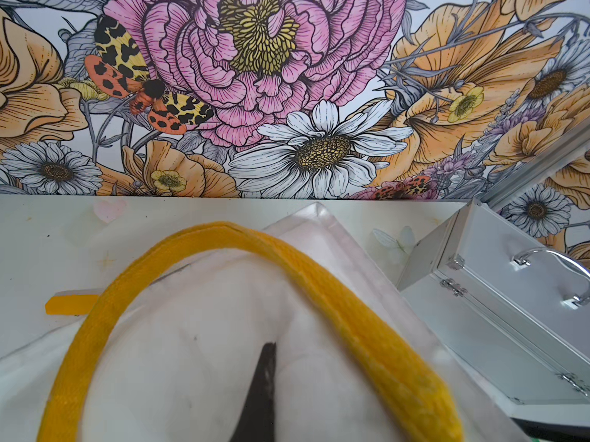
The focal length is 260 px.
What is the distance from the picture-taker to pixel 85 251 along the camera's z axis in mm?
395

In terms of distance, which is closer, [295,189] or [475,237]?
[475,237]

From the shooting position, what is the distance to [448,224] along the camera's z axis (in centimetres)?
49.4

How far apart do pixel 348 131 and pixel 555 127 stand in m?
0.48

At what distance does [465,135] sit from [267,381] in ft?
2.02

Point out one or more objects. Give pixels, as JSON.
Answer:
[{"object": "yellow handle", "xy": [319, 268]}]

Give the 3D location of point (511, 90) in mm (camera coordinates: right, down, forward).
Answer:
(372, -213, 464)

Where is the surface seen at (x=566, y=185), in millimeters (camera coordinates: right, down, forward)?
(633, -80, 644)

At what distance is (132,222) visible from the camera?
44.0cm

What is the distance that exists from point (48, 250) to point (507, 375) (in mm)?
752

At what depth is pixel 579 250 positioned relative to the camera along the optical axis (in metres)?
0.63

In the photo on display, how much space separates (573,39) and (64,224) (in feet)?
2.76

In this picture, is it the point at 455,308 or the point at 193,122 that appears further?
the point at 455,308

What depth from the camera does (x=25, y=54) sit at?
0.26 m

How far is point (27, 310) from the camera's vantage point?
1.110 feet

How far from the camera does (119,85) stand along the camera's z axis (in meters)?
0.31

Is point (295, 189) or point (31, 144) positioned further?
point (295, 189)

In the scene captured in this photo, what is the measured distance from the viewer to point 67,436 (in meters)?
0.14
